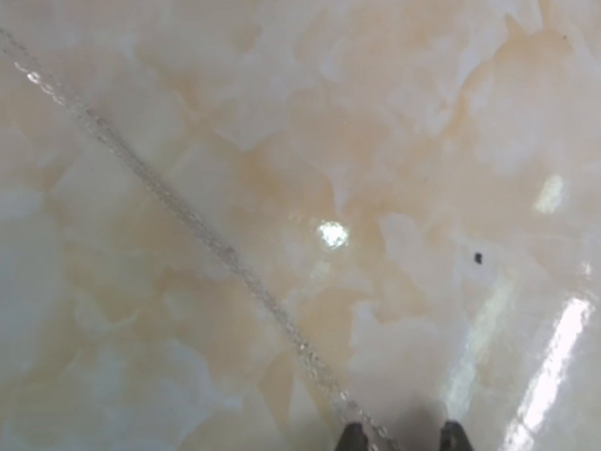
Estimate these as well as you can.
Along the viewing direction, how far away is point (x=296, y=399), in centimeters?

about 10.6cm

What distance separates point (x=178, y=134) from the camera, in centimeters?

about 12.1cm

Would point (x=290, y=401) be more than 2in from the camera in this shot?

yes

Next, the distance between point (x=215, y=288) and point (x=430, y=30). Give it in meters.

about 0.083m

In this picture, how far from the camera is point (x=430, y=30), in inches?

about 4.5in

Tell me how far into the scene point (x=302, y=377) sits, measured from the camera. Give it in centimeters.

about 10.7cm

